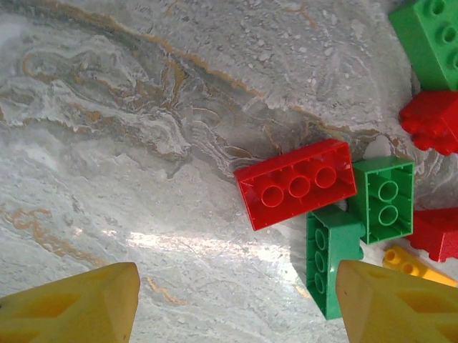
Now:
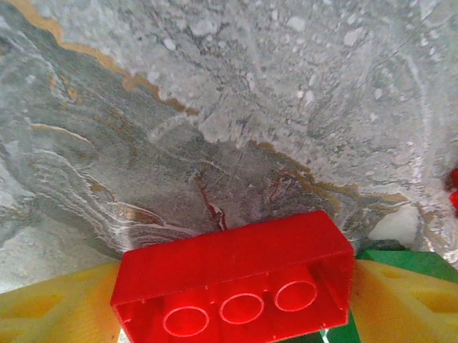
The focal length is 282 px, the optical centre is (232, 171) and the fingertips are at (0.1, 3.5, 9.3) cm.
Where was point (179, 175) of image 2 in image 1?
[257, 128]
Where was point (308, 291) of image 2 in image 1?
[332, 175]
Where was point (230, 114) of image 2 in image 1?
[279, 94]
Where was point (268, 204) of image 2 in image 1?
[303, 140]
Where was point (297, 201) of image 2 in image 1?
[318, 137]
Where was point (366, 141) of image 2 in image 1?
[347, 100]
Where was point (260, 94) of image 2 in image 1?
[291, 83]
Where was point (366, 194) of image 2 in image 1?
[355, 130]
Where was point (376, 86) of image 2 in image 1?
[345, 72]
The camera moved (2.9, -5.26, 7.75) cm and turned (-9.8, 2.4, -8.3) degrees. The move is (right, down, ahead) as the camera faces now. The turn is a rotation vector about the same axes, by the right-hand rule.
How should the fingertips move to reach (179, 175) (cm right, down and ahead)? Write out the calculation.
In image 1: (257, 128)
Lens distortion: small
Without the rotation = (257, 128) rotated by (9.8, -2.4, 8.3) degrees = (256, 81)
Parallax in y = 81 − 175 = -94 px
Pixels from centre = 81 − 171 = -90 px
Depth = (focal length × move down − pixels from centre × move ahead) / parallax = (282 × (-5.26) − (-90) × 7.75) / (-94) = (-1483.32 − (-697.5)) / (-94) = -785.82 / (-94) = 8.4 cm
Right of the camera = (x − centre x) × depth / focal length = (179 − 232) × 8.4 / 282 = -1.6 cm
Down from the camera = (y − centre y) × depth / focal length = (175 − 171) × 8.4 / 282 = 0.1 cm
From the fingertips = (right, down, depth) − fingertips = (-1.6, 0.1, 8.4) − (0.1, 3.5, 9.3) = (-1.7, -3.4, -0.9) cm
Between the fingers? no
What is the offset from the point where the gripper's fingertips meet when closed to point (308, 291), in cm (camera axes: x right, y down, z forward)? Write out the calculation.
In image 1: (332, 175)
Lens distortion: small
Without the rotation = (332, 175) rotated by (9.8, -2.4, 8.3) degrees = (322, 140)
Parallax in y = 140 − 291 = -151 px
Pixels from centre = 140 − 171 = -31 px
Depth = (focal length × move down − pixels from centre × move ahead) / parallax = (282 × (-5.26) − (-31) × 7.75) / (-151) = (-1483.32 − (-240.25)) / (-151) = -1243.07 / (-151) = 8.2 cm
Right of the camera = (x − centre x) × depth / focal length = (308 − 232) × 8.2 / 282 = 2.2 cm
Down from the camera = (y − centre y) × depth / focal length = (291 − 171) × 8.2 / 282 = 3.5 cm
From the fingertips = (right, down, depth) − fingertips = (2.2, 3.5, 8.2) − (0.1, 3.5, 9.3) = (2.1, 0.0, -1.1) cm
Between the fingers? maybe
